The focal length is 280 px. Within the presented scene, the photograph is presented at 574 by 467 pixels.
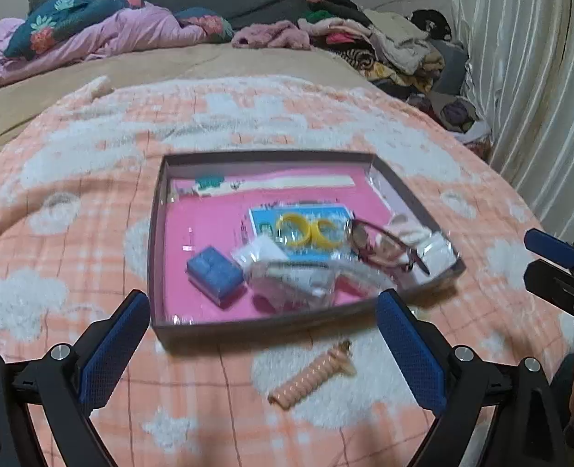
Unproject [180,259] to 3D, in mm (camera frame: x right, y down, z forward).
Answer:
(-100, 25, 255)

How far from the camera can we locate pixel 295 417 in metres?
0.180

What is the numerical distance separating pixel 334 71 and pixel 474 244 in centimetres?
92.1

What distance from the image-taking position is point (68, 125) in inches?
16.32

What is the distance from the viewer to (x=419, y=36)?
1.431m

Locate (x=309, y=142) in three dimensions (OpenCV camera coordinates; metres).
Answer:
(0.040, -0.154, 0.469)

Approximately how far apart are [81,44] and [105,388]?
151.2 centimetres

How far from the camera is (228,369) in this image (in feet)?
0.645

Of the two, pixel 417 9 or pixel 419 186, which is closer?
pixel 419 186

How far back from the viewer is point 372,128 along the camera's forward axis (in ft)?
1.928

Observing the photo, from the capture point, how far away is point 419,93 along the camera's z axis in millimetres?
1544

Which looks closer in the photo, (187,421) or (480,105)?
(187,421)

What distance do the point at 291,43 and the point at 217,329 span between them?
1500 mm

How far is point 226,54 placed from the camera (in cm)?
101.5

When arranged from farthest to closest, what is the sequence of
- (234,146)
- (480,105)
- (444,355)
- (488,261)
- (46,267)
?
(480,105) → (234,146) → (488,261) → (46,267) → (444,355)

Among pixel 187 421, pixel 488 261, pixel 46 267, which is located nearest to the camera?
pixel 187 421

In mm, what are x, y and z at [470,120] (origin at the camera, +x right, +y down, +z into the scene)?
(1085, -622, 1304)

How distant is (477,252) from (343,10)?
1.808 meters

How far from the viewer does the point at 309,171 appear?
1.272ft

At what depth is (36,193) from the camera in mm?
249

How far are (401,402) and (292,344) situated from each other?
0.362ft

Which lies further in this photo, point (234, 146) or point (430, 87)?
point (430, 87)

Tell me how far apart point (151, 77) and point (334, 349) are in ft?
2.863
